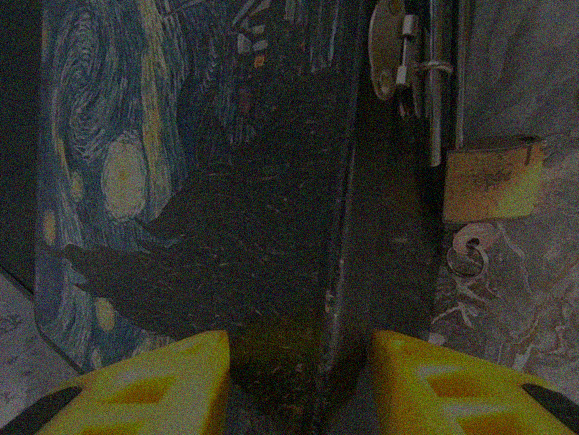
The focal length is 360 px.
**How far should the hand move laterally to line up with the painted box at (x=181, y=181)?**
Left 35 millimeters.

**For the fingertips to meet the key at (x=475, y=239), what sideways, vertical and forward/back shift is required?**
Right 66 millimeters, up 7 millimeters, forward 49 millimeters.

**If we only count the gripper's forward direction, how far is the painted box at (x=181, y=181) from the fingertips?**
30 millimeters.

